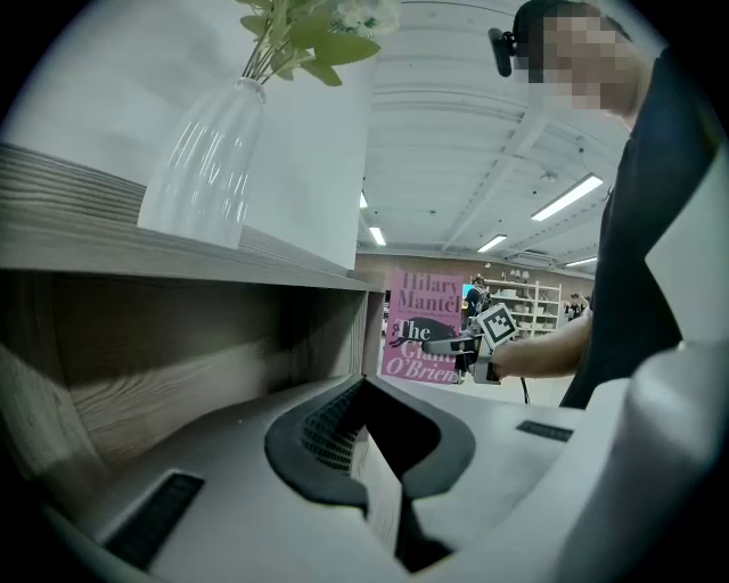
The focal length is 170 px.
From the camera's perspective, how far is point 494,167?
1501mm

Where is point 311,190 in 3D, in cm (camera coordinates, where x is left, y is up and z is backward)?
(10.2, 20.0, -30.4)

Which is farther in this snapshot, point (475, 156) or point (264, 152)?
point (475, 156)

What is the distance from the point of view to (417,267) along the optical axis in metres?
4.447

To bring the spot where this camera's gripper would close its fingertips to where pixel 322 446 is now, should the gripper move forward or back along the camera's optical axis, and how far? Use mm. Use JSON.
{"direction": "back", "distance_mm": 44}

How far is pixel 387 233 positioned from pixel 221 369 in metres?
4.292

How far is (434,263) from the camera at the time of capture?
4333mm

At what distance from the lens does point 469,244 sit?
150.97 inches

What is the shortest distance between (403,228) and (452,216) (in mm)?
1139

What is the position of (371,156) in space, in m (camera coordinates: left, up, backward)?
(-0.105, 1.660, -1.790)

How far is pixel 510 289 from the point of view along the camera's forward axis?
367.0cm

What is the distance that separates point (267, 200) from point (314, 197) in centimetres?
14.0

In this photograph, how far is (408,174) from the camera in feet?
6.755

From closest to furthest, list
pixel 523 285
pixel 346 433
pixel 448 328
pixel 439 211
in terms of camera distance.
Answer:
pixel 346 433 < pixel 448 328 < pixel 439 211 < pixel 523 285

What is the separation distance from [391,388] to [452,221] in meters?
3.949

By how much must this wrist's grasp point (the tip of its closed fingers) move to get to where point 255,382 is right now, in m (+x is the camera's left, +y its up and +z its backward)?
(0.164, -0.078, -0.100)

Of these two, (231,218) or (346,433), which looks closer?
(346,433)

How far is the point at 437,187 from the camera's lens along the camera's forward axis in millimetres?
2219

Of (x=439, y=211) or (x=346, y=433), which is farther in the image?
(x=439, y=211)

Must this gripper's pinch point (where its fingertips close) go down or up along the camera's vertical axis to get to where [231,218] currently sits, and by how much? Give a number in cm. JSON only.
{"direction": "up", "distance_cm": 13.5}

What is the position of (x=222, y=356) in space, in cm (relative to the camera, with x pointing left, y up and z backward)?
(16.4, -7.6, -16.2)

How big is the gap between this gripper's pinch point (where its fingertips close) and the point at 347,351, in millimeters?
166

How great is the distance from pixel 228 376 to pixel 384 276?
1.432ft

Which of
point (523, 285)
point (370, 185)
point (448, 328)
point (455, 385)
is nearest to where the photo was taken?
point (448, 328)

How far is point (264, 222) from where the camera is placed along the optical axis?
0.673 ft

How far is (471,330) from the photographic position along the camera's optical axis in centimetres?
33.1

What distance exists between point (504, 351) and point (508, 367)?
39 millimetres
